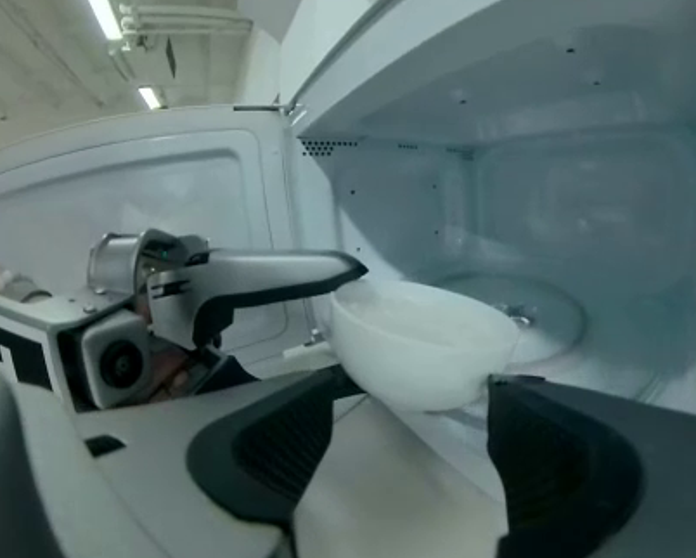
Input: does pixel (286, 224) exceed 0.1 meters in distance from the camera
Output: yes
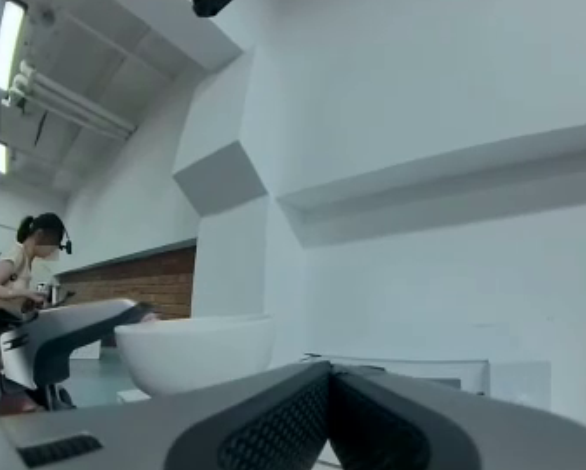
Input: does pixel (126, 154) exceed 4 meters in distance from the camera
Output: no
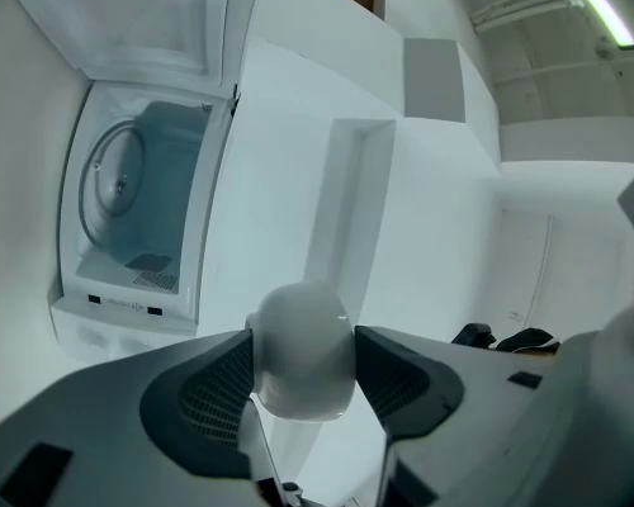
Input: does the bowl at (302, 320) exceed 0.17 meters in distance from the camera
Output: no
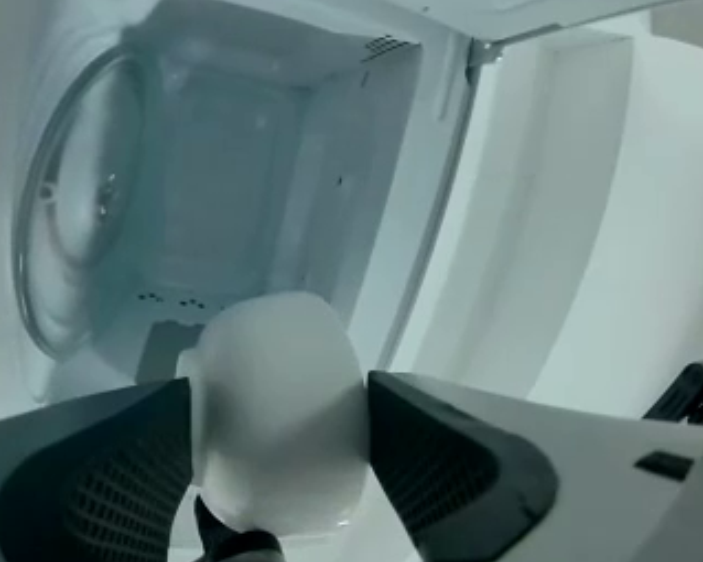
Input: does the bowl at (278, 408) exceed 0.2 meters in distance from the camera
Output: no
